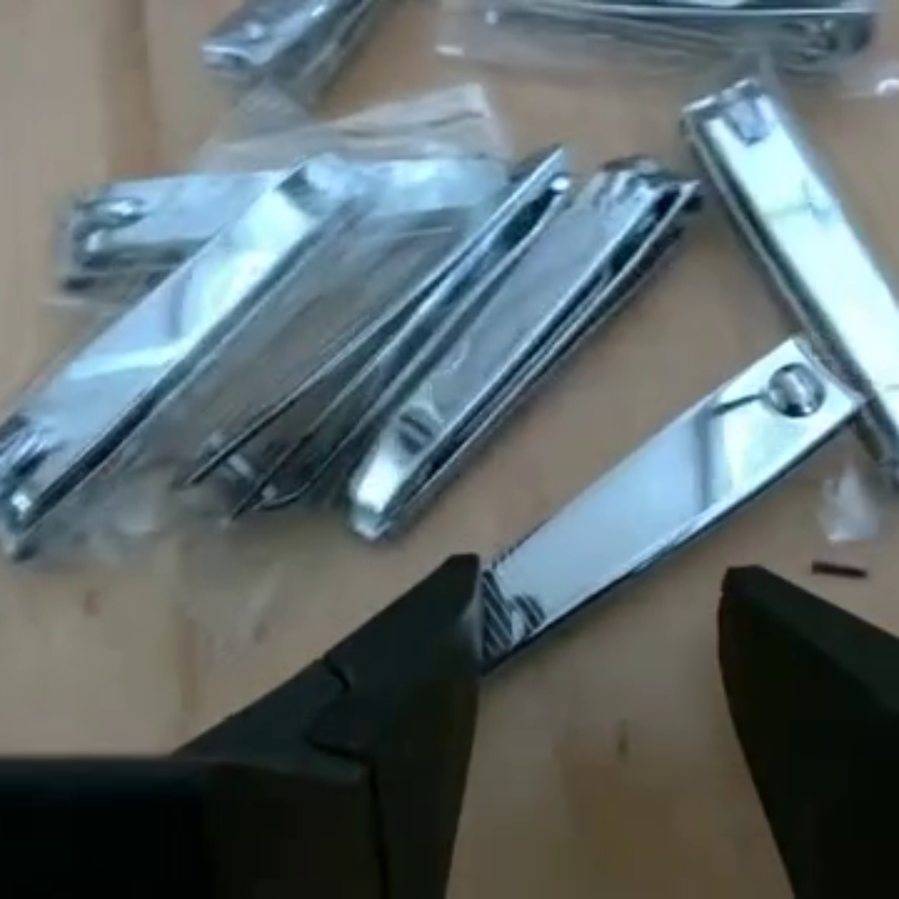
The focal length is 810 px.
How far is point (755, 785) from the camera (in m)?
0.097
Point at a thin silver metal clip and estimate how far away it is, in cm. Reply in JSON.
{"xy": [742, 128], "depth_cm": 12.5}
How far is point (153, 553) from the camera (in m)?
0.116
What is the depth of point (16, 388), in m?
0.130
